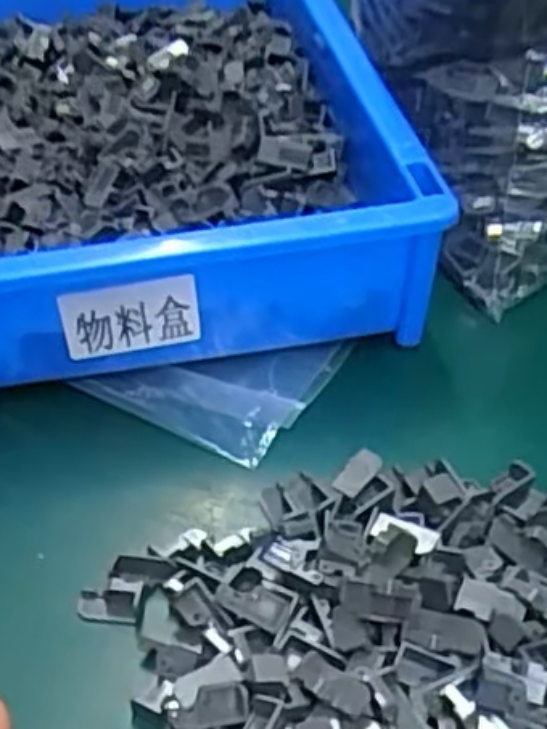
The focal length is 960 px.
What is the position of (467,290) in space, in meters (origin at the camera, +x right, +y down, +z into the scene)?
(0.080, -0.029, 0.424)

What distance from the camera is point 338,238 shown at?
1.132ft

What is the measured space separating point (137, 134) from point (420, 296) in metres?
0.16

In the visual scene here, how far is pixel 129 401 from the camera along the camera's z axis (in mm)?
375

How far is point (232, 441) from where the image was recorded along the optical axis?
359 millimetres

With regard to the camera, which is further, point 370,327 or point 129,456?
point 370,327

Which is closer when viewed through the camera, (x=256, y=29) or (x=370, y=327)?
(x=370, y=327)

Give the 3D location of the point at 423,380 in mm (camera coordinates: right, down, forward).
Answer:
(60, 8, 399)

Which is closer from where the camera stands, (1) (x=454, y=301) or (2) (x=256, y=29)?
(1) (x=454, y=301)

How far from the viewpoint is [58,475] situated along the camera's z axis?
13.76 inches

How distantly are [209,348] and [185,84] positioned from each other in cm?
14.9

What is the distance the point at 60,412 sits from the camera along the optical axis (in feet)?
1.21

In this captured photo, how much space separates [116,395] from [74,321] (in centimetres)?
3.6

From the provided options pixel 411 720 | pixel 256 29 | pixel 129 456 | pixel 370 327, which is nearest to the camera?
pixel 411 720

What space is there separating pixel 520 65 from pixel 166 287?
0.546 ft

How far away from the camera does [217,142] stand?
431 millimetres

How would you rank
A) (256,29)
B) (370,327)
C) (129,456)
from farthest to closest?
(256,29) > (370,327) > (129,456)

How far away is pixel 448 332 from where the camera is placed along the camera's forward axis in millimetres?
421

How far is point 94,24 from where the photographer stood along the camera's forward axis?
1.843 ft

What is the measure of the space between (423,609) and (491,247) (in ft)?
0.60

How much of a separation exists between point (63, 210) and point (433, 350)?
166 mm

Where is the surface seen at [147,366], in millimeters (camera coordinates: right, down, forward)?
(-50, 1, 380)

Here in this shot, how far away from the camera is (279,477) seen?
0.35 metres
